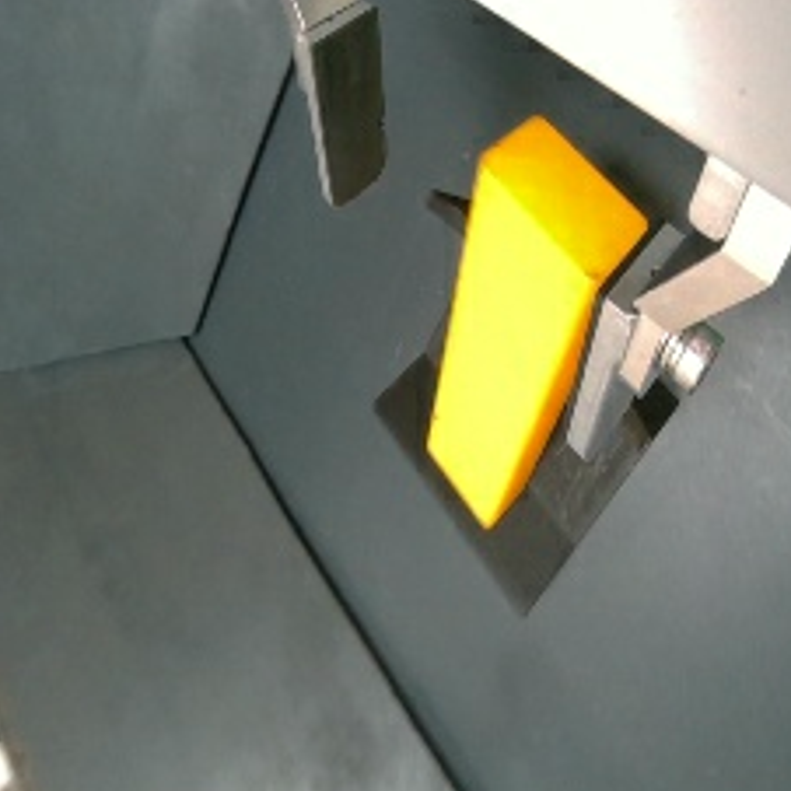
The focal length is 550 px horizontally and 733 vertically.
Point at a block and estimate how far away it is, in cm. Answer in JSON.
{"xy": [544, 232], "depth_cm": 16.8}
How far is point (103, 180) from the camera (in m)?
0.384
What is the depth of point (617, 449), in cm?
27.3
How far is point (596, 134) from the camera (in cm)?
27.2
